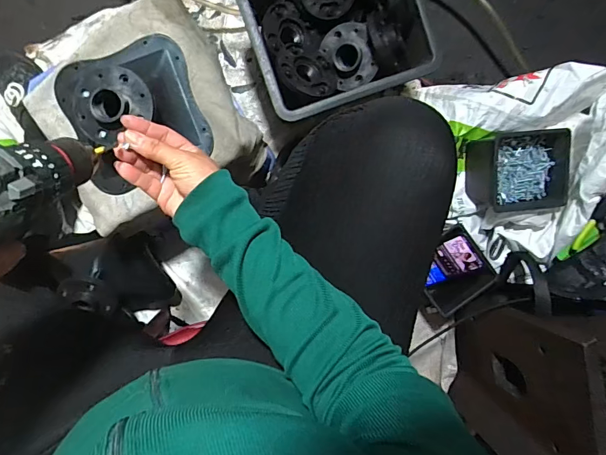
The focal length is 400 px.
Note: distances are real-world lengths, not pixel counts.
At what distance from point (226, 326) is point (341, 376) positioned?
6.57 inches

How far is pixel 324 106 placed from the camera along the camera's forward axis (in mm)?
568

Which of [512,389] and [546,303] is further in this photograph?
[512,389]

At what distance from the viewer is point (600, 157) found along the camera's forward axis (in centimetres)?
61.7

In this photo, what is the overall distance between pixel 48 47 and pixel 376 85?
0.620 metres

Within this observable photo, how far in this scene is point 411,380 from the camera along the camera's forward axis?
0.336 metres

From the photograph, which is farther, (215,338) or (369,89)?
(369,89)

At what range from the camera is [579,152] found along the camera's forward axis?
2.167 ft

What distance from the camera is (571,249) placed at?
69.1 cm

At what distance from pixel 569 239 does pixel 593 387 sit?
23.4cm

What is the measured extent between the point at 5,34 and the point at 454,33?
892 mm

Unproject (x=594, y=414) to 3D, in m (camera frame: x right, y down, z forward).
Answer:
(0.420, 0.270, 0.582)

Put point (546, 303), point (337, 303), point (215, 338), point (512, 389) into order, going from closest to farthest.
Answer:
1. point (337, 303)
2. point (215, 338)
3. point (546, 303)
4. point (512, 389)

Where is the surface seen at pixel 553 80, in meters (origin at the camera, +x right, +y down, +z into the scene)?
(0.441, -0.258, 0.708)

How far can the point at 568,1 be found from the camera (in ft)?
2.580

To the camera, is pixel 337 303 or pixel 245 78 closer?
pixel 337 303

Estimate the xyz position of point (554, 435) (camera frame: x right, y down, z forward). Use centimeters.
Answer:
(42.0, 34.7, 67.4)

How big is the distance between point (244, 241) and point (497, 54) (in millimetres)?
680

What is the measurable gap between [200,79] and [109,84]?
121mm

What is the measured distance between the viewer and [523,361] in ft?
2.266

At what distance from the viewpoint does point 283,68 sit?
570 mm

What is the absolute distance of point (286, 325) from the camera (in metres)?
0.363

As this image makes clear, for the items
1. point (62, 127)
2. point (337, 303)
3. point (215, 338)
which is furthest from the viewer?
point (62, 127)
